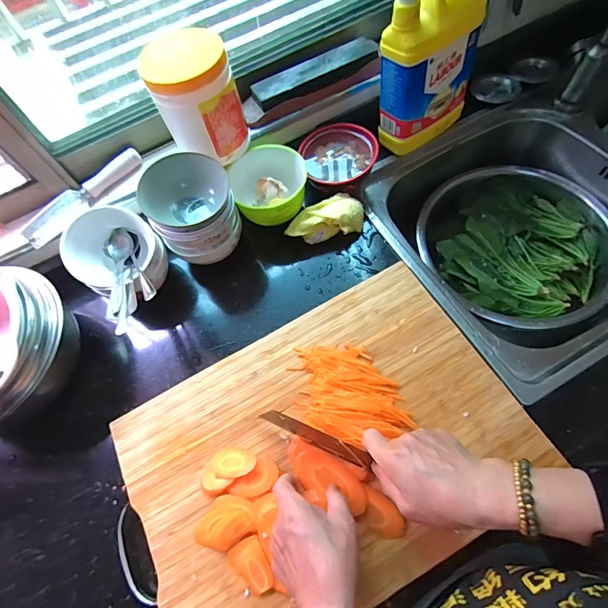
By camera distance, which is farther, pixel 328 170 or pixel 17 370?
pixel 328 170

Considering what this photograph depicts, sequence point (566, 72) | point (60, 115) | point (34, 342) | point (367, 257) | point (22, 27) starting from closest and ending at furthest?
point (34, 342) → point (367, 257) → point (566, 72) → point (22, 27) → point (60, 115)

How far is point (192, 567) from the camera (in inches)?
15.12

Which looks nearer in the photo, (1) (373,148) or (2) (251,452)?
(2) (251,452)

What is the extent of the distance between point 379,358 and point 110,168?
46.8 centimetres

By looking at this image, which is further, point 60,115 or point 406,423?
point 60,115

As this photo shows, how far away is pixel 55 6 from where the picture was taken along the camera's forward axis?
2.650ft

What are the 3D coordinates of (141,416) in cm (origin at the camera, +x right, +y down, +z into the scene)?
(-20.6, 14.2, 46.0)

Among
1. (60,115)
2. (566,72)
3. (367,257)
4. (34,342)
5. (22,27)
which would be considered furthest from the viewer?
(60,115)

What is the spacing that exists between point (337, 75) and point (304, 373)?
1.497ft

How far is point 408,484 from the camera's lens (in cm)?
30.3

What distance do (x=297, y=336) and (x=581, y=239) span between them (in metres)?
0.553

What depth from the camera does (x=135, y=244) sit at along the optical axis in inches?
20.57

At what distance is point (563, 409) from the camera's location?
1.408ft

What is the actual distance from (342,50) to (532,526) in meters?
0.634

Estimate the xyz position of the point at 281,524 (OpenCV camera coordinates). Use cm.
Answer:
(-2.0, 19.6, 32.3)

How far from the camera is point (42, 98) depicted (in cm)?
88.8

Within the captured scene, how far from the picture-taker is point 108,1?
838mm

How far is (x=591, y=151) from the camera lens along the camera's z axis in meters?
0.618

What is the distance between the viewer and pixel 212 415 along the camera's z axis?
452 millimetres

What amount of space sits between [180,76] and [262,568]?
1.805 feet

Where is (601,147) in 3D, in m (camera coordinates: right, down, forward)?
(0.500, -0.263, 0.611)

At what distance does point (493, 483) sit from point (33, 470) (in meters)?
0.537
